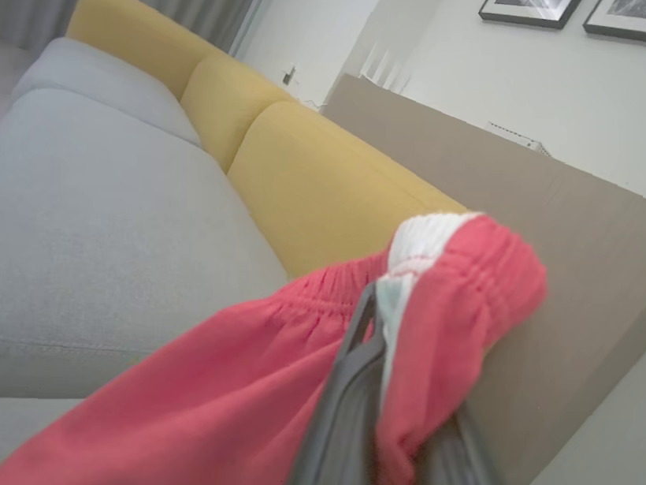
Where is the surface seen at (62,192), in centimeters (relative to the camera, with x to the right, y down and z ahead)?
(-42.9, -8.3, 71.5)

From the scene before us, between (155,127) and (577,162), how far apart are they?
1413mm

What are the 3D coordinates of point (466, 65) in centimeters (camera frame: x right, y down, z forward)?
(60.5, -75.4, 158.3)

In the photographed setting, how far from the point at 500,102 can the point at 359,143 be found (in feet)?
2.19

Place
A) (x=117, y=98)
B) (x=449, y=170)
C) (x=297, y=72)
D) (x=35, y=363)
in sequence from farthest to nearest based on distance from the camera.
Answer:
1. (x=297, y=72)
2. (x=117, y=98)
3. (x=449, y=170)
4. (x=35, y=363)

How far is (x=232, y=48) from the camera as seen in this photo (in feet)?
11.36

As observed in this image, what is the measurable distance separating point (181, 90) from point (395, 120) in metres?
1.75

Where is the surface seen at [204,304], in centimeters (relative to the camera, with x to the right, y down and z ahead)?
(-18.0, 9.6, 62.9)

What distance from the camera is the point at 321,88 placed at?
6.258ft

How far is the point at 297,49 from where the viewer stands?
2310mm

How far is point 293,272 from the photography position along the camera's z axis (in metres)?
0.99

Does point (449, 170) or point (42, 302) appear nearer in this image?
point (42, 302)

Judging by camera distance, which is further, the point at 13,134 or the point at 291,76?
the point at 291,76

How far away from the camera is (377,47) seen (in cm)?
183.1

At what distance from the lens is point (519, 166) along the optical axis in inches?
34.64

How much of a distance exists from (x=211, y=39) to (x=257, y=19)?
501 mm

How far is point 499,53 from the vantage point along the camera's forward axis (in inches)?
57.15

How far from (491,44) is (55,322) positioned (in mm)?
1676

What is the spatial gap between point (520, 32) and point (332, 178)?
3.472ft

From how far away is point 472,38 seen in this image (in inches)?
62.89

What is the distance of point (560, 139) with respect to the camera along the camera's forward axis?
45.34 inches

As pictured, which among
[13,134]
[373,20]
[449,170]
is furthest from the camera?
[373,20]

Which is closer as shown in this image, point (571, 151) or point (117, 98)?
point (571, 151)
